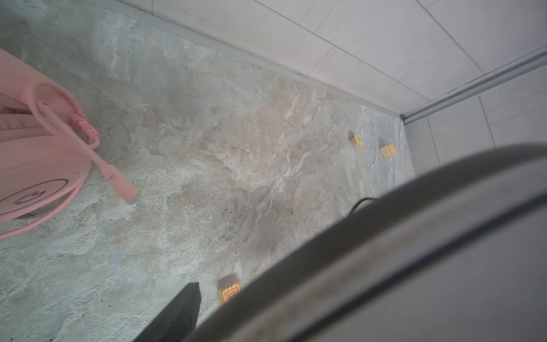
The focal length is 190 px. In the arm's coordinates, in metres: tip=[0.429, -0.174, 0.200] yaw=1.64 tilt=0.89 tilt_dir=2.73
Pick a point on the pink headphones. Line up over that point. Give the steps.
Pink headphones: at (46, 158)
Spot straight below the gripper: (190, 263)
Gap right in the picture ~ -0.125 m
Gap up in the picture ~ 0.079 m
Picture right, in the arm's axes = (cos(yaw), sin(yaw)) = (cos(1.64), sin(1.64)) = (-0.069, 0.998)
Picture up, in the arm's axes = (-sin(yaw), cos(yaw)) = (-0.998, -0.069)
Move = gap right * picture right + gap up * picture up = -0.125 * (-0.069, 0.998) + 0.079 * (-0.998, -0.069) = (-0.070, -0.130) m
Goal = tip + move = (0.429, -0.174) + (-0.070, -0.130) = (0.359, -0.304) m
Distance to move = sqrt((-0.070)**2 + (-0.130)**2) = 0.148 m
Lined up already (within 0.02 m)? 0.148 >= 0.02, so no
